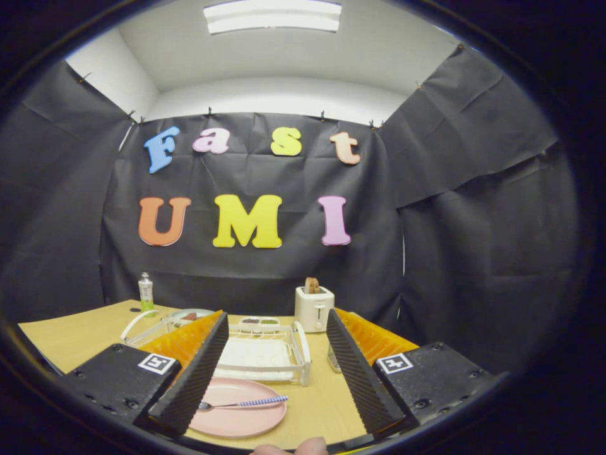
[request] How much farther from the camera is the spot at pixel column 362, row 130 than the spot at pixel column 144, row 203?
[reply] approx. 0.380 m
[request] How much farther from the camera is the spot at pixel column 368, row 198 than the spot at pixel column 284, row 338?
[reply] approx. 0.606 m
[request] How much farther from the camera is the spot at pixel column 416, row 245 than the spot at pixel column 277, row 344?
[reply] approx. 0.502 m
[request] Camera-to-spot at pixel column 340, row 222 range?
[reply] approx. 1.088 m
[request] Can you measure the spot at pixel column 362, row 130 to the spot at pixel column 368, row 198?
[reply] approx. 0.596 m
[request] I'd like to know the distance between the spot at pixel column 340, row 222 and the spot at pixel column 284, row 338.
[reply] approx. 0.735 m
[request] how far is the spot at pixel column 144, row 203 from the spot at pixel column 277, row 344 in real life
[reply] approx. 1.045 m
